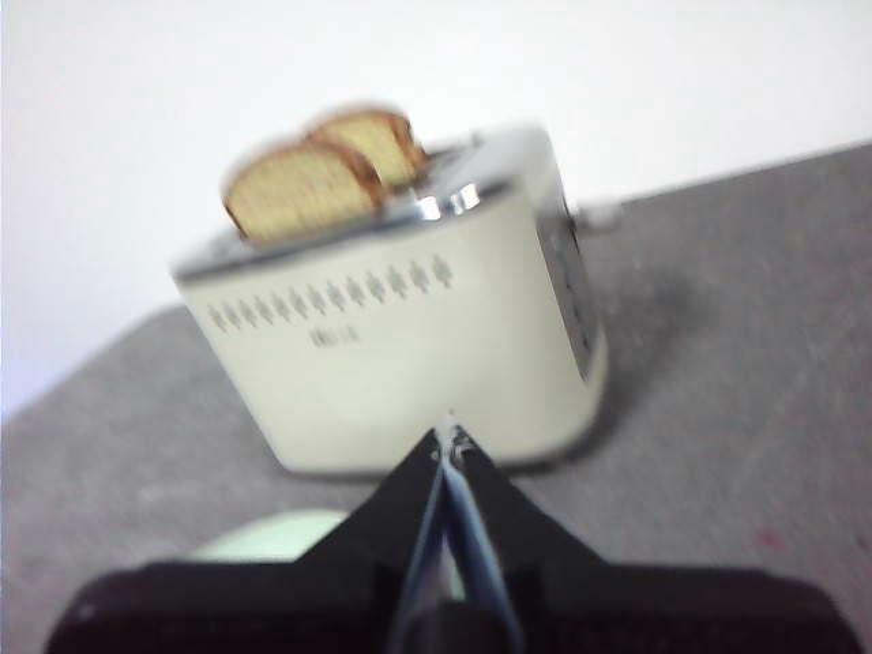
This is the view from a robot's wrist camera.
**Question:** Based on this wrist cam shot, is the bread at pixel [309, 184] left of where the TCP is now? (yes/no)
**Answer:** Yes

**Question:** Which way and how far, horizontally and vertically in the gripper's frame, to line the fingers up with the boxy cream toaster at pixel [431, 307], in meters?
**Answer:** left by 0.01 / down by 0.04

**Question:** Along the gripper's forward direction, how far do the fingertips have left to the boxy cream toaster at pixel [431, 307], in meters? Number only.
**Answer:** 0.20

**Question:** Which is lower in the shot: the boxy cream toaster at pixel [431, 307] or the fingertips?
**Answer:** The fingertips

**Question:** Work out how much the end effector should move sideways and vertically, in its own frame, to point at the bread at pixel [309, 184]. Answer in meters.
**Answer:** left by 0.08 / up by 0.02

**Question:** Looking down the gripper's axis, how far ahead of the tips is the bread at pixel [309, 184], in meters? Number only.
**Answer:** 0.23

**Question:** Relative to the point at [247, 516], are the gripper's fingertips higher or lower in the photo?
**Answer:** Higher

